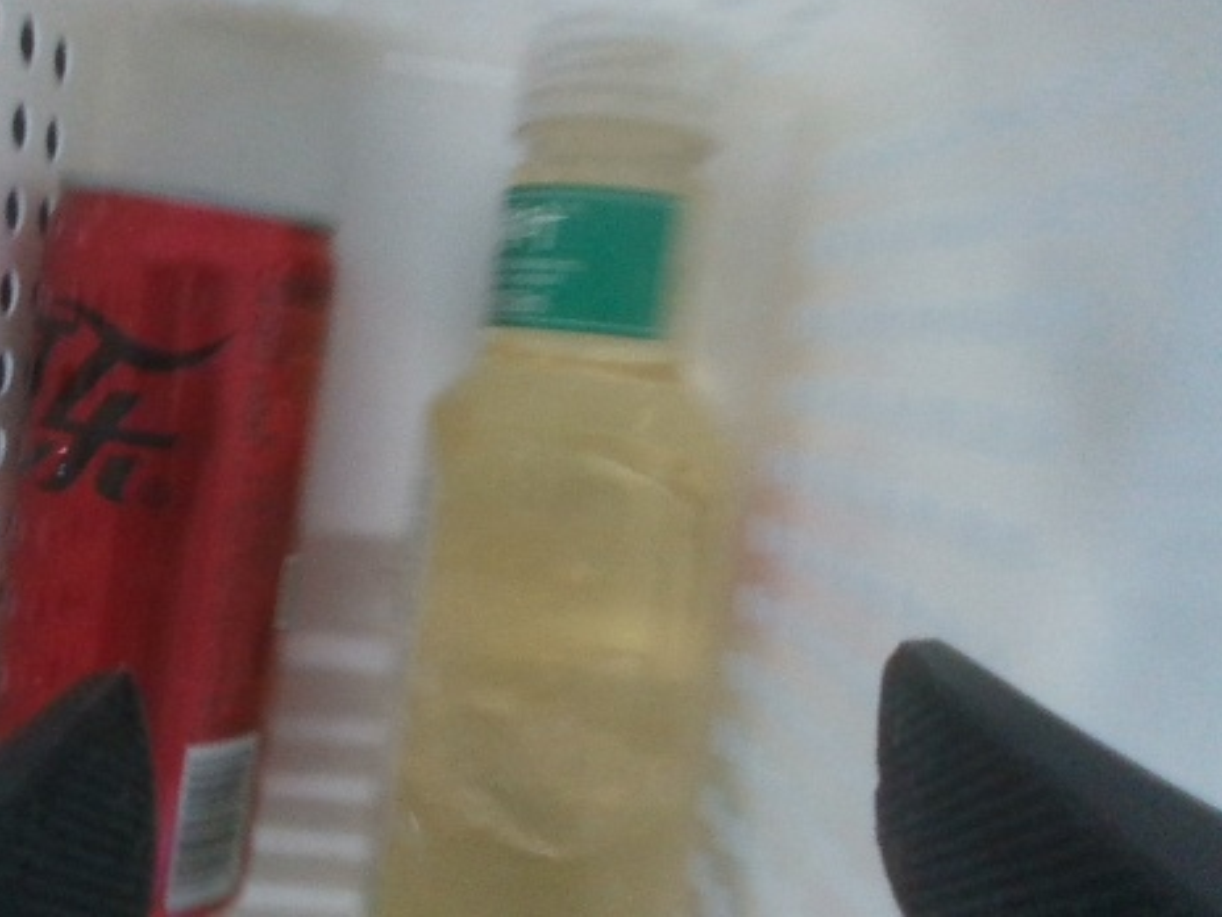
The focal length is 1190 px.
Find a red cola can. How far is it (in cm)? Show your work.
Location: (159, 533)
Endpoints: (20, 538), (281, 571)
Size in pixels = √((281 - 20)² + (571 - 538)²) = 263 px
Actual size ≈ 5.2 cm
Distance = focal length · actual size / size in pixels = 1190 · 5.2 / 263 = 23.5 cm
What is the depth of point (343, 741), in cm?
27.4
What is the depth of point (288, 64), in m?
0.258
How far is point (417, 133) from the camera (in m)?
0.260
